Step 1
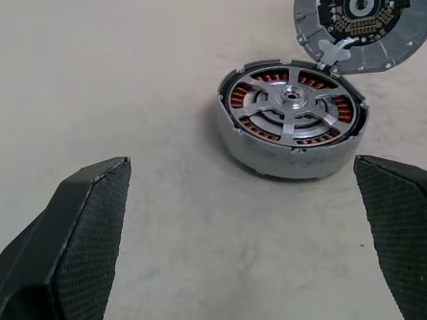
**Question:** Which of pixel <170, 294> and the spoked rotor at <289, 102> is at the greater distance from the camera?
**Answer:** the spoked rotor at <289, 102>

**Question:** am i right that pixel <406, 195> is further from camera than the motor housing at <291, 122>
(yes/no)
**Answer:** no

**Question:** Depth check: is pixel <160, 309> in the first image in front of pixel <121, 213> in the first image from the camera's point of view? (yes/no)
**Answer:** no

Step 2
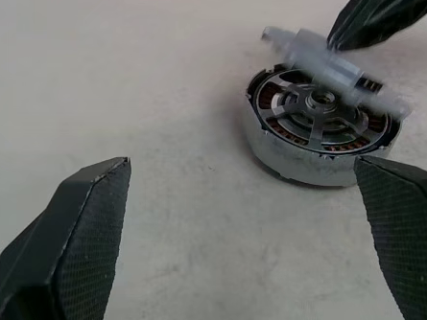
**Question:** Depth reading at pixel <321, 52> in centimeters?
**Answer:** 20.0 cm

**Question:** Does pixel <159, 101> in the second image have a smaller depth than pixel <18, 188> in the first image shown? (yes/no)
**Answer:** no

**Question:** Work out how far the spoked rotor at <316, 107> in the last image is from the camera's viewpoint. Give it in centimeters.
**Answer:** 20.8 cm

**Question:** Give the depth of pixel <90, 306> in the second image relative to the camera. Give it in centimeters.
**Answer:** 7.1 cm

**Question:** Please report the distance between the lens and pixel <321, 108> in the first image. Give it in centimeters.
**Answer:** 22.0 cm

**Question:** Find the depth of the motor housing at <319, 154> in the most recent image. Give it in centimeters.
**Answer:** 18.7 cm

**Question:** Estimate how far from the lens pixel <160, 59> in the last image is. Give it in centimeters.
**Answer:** 29.0 cm

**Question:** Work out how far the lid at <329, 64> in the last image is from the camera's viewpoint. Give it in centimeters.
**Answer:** 19.6 cm

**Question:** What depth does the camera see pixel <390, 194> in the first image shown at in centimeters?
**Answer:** 8.7 cm

